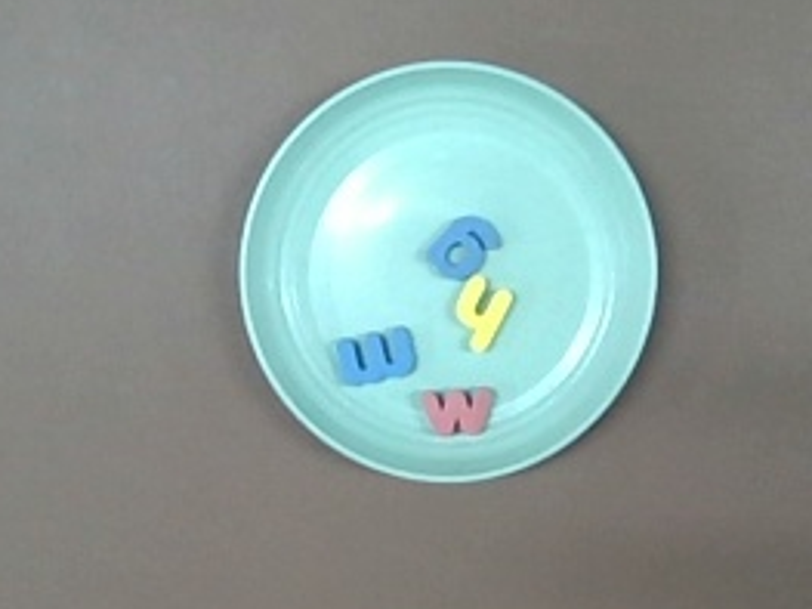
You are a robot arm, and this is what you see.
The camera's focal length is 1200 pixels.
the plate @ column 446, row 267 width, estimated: 20 centimetres
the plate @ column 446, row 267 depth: 58 centimetres
